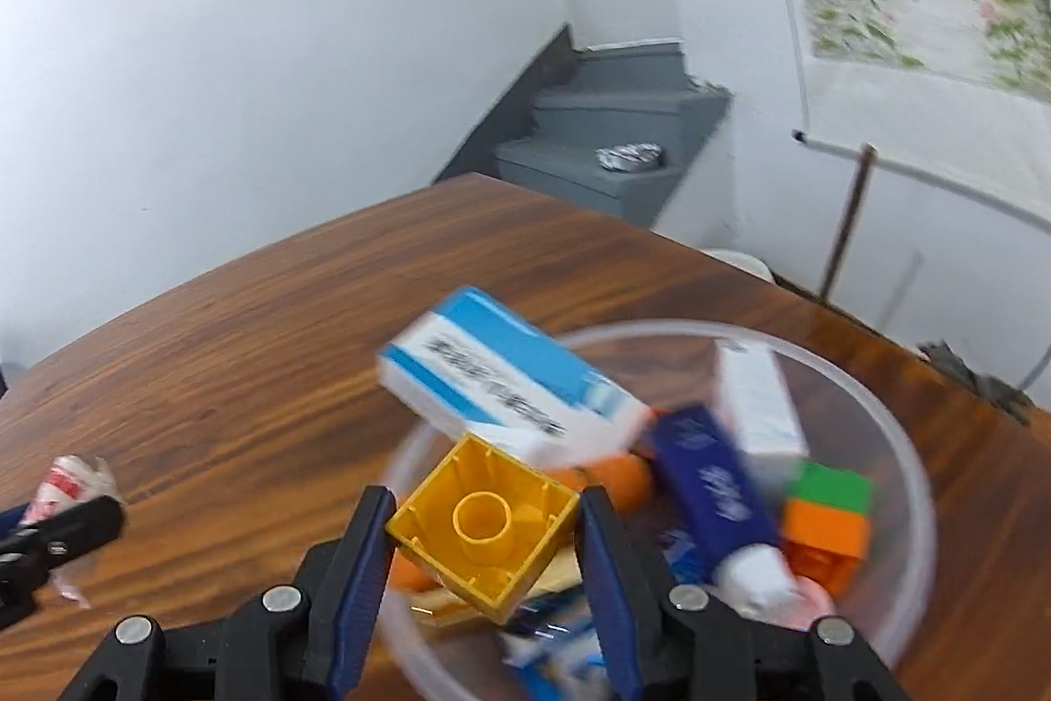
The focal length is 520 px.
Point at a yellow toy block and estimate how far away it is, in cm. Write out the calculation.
Location: (485, 521)
Edge pixels: (426, 477), (545, 566)
Span in pixels = √((545 - 426)² + (566 - 477)²) = 149 px
Actual span ≈ 3.3 cm
Depth = focal length × actual span / span in pixels = 520 × 3.3 / 149 = 11.5 cm
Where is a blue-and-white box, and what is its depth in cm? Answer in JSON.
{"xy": [472, 361], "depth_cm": 22.9}
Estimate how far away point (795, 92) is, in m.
0.962
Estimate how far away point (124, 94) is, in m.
1.355
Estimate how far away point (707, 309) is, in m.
0.333
